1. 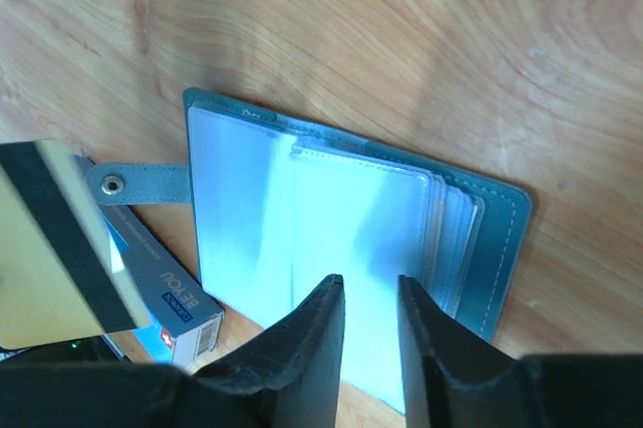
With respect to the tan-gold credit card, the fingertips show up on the right side of the frame.
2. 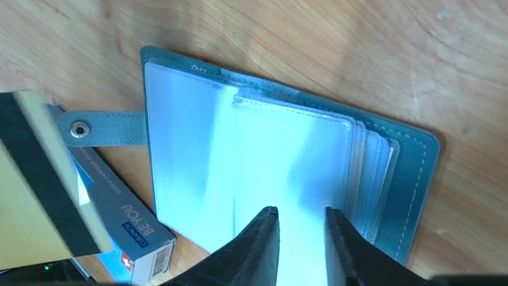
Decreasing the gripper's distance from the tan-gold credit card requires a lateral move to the left.
